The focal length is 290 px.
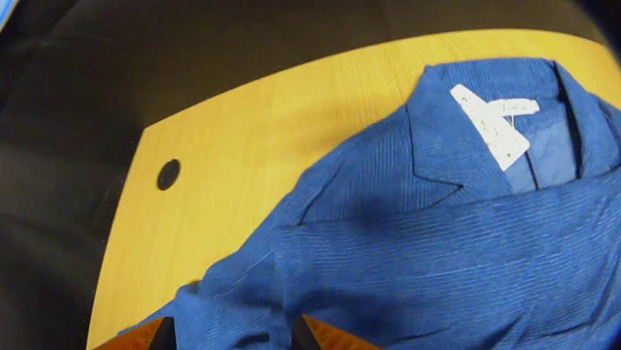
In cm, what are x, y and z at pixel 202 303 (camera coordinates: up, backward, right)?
(-14.5, -24.6, -10.1)

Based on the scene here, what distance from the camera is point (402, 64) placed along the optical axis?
29.6 cm

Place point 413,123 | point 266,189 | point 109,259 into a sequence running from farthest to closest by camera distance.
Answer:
point 109,259 → point 266,189 → point 413,123

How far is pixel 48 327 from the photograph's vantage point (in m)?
0.37

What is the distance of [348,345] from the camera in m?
0.11

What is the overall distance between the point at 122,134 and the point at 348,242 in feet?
1.60

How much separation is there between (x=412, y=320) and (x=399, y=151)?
0.15 m

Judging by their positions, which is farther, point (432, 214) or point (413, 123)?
point (413, 123)

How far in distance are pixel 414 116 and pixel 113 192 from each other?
0.60 m

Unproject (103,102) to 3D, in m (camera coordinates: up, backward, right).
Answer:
(0.144, -0.354, -0.310)

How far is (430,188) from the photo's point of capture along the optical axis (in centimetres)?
22.2

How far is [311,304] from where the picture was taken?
20.6 cm

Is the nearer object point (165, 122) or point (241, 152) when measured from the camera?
point (241, 152)

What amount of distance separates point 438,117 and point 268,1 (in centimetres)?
20.1

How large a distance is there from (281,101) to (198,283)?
26.4 centimetres

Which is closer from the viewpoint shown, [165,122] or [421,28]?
[421,28]

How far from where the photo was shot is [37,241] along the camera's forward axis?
378 millimetres

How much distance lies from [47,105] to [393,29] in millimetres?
510

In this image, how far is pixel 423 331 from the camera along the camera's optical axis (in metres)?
0.16

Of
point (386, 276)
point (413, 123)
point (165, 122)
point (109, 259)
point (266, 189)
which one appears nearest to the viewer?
point (386, 276)

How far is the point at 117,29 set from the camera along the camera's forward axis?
0.23m

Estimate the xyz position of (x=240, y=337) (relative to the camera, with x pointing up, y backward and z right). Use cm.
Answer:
(-16.3, -21.2, -5.2)

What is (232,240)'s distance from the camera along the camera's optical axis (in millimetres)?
284
